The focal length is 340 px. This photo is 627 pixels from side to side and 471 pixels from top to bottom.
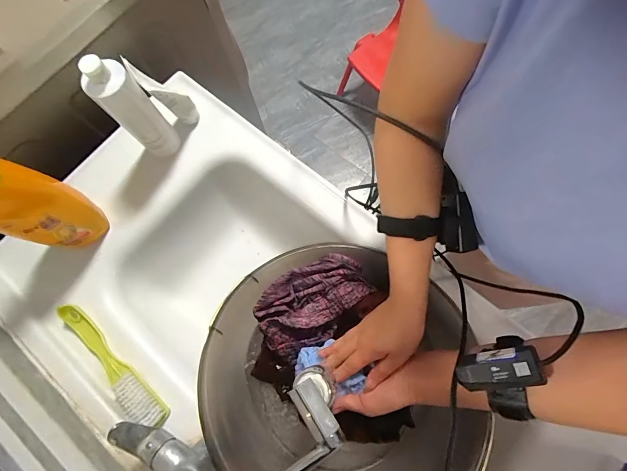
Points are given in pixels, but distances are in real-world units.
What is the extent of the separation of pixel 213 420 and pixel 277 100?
143.8 cm

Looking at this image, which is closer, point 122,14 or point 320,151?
point 122,14

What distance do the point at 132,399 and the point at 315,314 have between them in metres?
0.292

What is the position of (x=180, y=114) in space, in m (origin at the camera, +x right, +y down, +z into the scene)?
(-0.235, -0.213, 0.595)

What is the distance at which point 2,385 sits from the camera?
17.02 inches

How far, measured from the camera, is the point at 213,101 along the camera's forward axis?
25.12 inches

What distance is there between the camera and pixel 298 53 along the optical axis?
5.309 ft

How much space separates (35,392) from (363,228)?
521 mm

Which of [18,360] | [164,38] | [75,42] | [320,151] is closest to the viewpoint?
[18,360]

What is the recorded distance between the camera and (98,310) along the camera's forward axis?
1.839ft

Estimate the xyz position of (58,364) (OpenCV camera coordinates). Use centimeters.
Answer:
(-38.8, 19.6, 51.2)

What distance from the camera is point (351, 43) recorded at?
160.2 centimetres

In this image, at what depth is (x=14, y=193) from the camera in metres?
0.428

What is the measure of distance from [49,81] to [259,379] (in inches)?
23.23

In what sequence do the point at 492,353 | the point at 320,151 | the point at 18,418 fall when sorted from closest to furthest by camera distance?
the point at 492,353 → the point at 18,418 → the point at 320,151

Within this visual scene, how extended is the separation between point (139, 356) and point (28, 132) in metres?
0.430

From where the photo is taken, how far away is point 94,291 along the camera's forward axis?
564 millimetres

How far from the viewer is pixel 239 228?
0.692 meters

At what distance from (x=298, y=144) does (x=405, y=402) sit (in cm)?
129.7

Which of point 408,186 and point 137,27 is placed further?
point 137,27

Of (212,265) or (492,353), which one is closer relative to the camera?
(492,353)

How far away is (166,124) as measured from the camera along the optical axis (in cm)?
55.1

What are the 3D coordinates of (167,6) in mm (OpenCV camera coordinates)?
(-269, -423, 622)
